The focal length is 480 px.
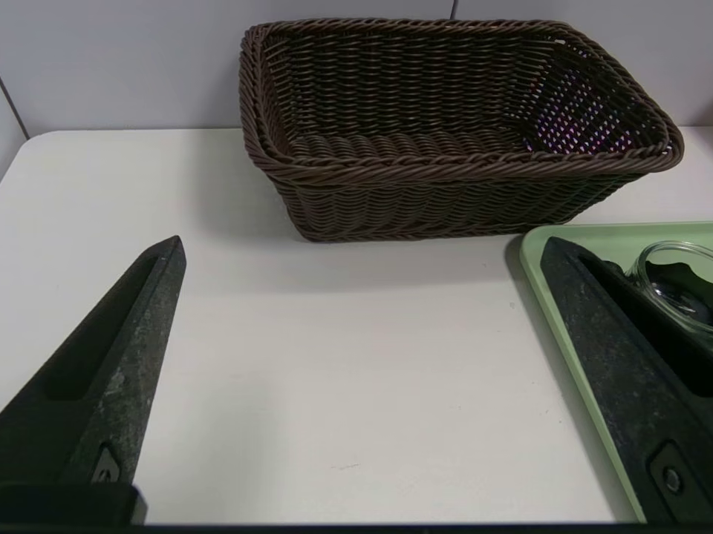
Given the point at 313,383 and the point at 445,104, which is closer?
the point at 313,383

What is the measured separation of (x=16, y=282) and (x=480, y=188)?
339 millimetres

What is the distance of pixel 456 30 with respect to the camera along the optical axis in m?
0.418

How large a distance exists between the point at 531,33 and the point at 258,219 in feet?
0.951

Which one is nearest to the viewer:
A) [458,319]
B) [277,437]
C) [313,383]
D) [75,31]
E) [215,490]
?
[215,490]

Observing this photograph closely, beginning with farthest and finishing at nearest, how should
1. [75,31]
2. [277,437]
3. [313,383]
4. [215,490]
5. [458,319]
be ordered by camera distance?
[75,31] → [458,319] → [313,383] → [277,437] → [215,490]

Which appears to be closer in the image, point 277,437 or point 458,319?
point 277,437

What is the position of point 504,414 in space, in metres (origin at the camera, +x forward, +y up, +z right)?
(0.301, -0.091, 0.090)

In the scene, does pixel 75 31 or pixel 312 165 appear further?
pixel 75 31

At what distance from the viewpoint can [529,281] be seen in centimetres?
36.4

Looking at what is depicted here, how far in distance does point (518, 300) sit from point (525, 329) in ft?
0.083

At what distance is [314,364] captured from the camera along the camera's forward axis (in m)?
0.310

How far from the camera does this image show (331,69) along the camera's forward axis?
0.423 metres

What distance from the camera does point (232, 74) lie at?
43.3cm

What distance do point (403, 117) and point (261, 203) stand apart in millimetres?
165

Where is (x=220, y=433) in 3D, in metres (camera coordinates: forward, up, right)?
(0.276, -0.098, -0.080)

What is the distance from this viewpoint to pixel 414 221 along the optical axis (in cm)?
37.0

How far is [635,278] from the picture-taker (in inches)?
12.88

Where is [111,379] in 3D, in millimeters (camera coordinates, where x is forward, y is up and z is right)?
(71, -17, -38)

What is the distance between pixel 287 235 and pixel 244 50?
0.148m

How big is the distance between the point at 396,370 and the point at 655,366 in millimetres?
239

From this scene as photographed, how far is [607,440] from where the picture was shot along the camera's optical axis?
0.289 m

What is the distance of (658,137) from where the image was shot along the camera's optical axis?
34.3cm
